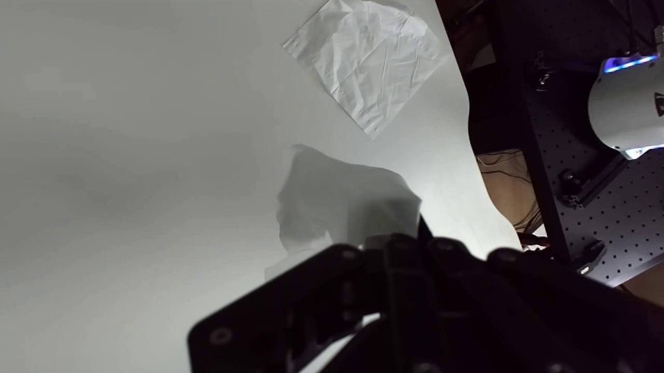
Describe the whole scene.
A black gripper reaches over a pale work surface, with a thin, whitish, translucent piece of material at its tips. Another crinkled white piece lies flat on the surface nearby. On the right, a white device with glowing blue-white lights is by a black board full of holes.

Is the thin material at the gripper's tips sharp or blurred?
Somewhat blurred

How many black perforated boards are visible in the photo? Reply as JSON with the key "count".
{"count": 1}

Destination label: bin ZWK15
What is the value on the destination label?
ZWK15

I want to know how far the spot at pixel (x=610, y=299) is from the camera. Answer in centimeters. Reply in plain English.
10.1 centimeters or so.

